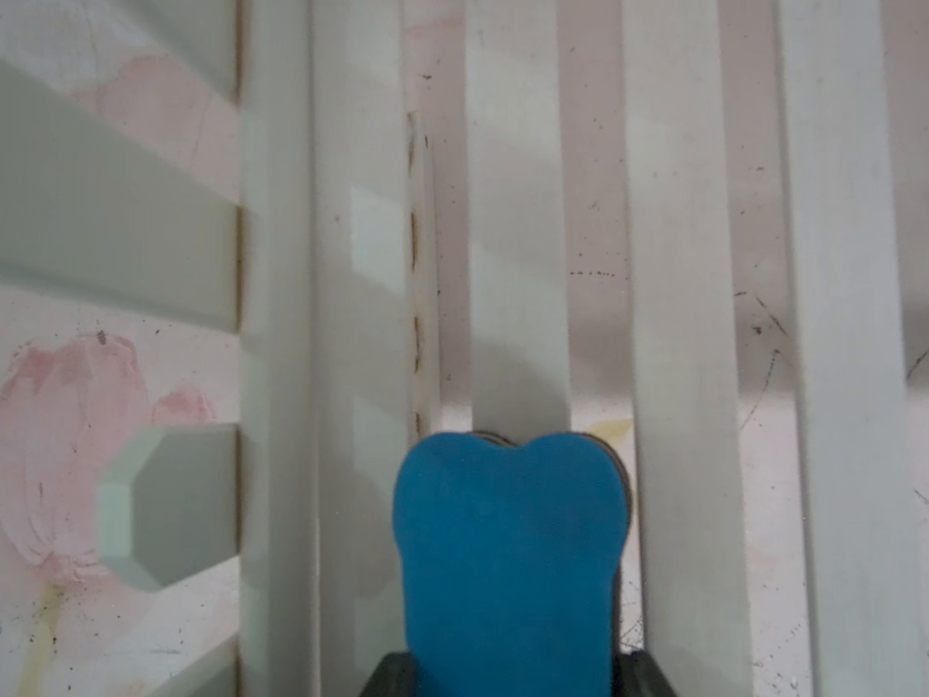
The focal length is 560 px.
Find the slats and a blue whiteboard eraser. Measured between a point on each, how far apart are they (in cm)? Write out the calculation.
Slats: at (847, 402), depth ≈ 10.2 cm
Blue whiteboard eraser: at (509, 573), depth ≈ 8.7 cm
Gap across the image ≈ 6.7 cm
Depth gap = 10.2 − 8.7 = 1.5 cm
Distance = √(gap across the image² + depth gap²) = √(6.7² + 1.5²) = 6.9 cm
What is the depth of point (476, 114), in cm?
11.1
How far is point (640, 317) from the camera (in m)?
0.106
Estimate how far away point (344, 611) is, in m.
0.108
